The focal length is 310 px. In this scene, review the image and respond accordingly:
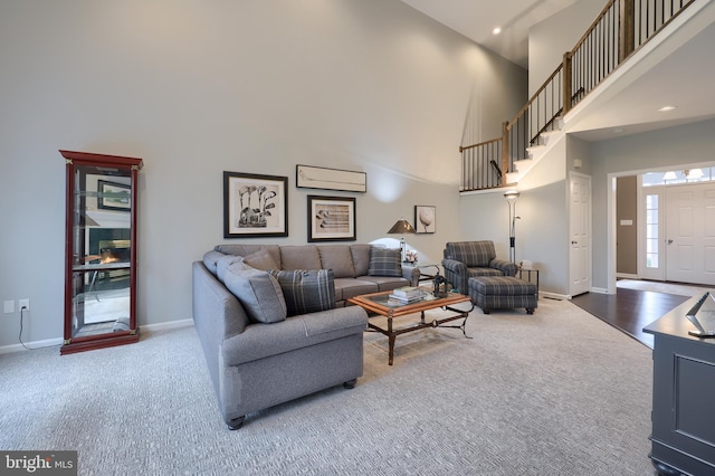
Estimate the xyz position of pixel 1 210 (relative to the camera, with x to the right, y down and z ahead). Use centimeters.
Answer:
(-333, -26, 289)

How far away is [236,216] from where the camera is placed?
4.03 m

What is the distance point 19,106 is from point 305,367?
145 inches

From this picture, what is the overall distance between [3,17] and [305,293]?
390 centimetres

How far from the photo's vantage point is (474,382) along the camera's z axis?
2.32 metres

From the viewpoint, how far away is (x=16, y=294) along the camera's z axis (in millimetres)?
2961

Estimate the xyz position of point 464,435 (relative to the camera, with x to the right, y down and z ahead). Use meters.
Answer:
(0.60, 1.11, 1.73)

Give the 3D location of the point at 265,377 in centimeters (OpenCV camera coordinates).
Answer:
(-55, 84, 186)

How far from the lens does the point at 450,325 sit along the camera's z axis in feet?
12.0

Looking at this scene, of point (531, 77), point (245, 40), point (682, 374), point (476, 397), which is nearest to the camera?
point (682, 374)

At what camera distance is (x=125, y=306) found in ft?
10.6

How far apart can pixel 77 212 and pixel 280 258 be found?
2.10 metres

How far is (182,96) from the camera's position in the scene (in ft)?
12.1

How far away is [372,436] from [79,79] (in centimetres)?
426

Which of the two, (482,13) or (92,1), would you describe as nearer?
(92,1)

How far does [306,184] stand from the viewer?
15.0 ft

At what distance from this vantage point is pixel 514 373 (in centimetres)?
246

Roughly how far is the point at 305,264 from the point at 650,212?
24.6 ft

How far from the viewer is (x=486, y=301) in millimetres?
4129

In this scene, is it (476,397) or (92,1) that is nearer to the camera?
(476,397)

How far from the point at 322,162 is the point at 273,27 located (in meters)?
1.92

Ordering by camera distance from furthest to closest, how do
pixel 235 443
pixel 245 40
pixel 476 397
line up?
pixel 245 40 > pixel 476 397 > pixel 235 443

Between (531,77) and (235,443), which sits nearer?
(235,443)
